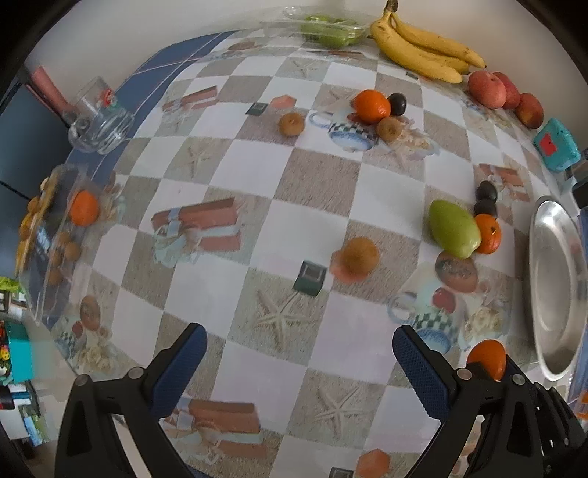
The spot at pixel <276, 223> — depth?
185 millimetres.

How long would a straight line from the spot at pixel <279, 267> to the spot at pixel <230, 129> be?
166 millimetres.

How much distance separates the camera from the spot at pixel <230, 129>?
214 millimetres.

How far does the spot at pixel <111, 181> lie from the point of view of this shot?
215 millimetres.

